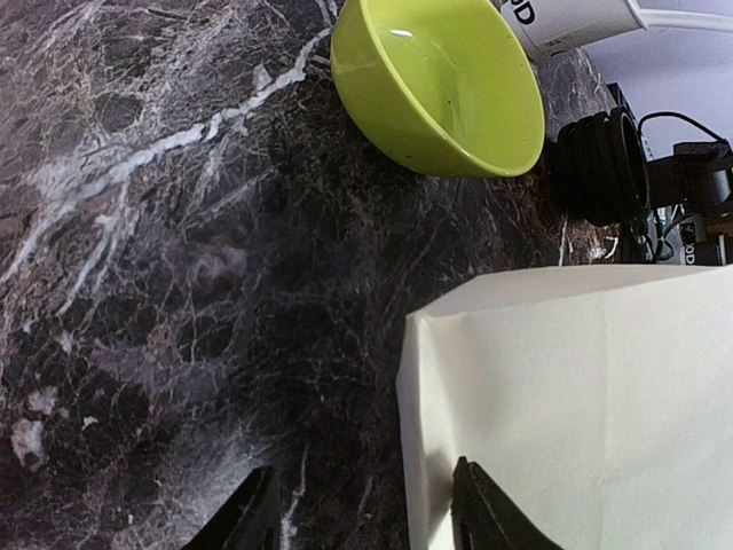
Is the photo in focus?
The photo is mostly clear, though a little grainy.
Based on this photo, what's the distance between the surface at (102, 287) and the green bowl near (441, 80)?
about 7.2 in
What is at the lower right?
It is a large, plain white object that looks like a paper bag.
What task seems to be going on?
Handling a white paper-like object
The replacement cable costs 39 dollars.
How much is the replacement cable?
The replacement cable costs 39 dollars.
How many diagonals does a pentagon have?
A pentagon has five diagonals.
